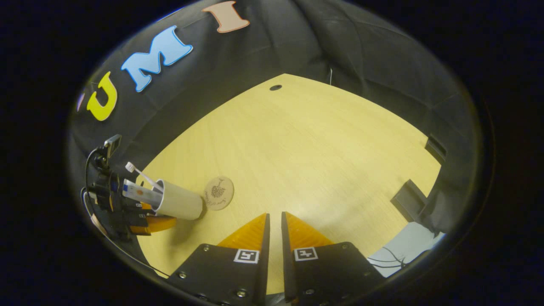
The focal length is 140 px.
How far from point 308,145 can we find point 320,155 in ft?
0.13

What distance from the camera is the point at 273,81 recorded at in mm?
555

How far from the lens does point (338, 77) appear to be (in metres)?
0.54

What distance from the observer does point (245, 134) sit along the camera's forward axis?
37.8 cm

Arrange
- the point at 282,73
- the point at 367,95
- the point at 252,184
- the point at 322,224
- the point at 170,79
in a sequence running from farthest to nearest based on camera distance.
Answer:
the point at 282,73
the point at 367,95
the point at 170,79
the point at 252,184
the point at 322,224

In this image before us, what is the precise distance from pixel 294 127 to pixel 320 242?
0.30 meters

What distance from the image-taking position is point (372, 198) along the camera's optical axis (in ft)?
0.58

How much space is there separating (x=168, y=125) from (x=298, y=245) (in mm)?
749

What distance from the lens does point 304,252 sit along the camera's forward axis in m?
0.07

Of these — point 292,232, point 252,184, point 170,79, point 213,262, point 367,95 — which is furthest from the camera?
point 367,95

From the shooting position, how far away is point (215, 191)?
28.8cm

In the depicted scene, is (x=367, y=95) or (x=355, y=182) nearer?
(x=355, y=182)

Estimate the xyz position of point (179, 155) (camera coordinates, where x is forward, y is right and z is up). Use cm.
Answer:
(47.7, -35.5, 5.0)

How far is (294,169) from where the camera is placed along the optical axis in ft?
0.86

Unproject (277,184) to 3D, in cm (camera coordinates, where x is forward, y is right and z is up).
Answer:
(25.5, 1.6, -3.7)

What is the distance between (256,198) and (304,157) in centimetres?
12.9

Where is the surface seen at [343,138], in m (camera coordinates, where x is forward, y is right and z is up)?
(0.258, 0.155, 0.065)

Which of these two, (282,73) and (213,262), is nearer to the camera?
(213,262)

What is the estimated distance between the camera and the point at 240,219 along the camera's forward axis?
23.7 centimetres

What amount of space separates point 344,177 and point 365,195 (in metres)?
0.05

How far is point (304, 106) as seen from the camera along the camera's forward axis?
1.183ft

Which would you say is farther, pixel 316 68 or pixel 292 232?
pixel 316 68

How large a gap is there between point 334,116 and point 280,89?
291 millimetres
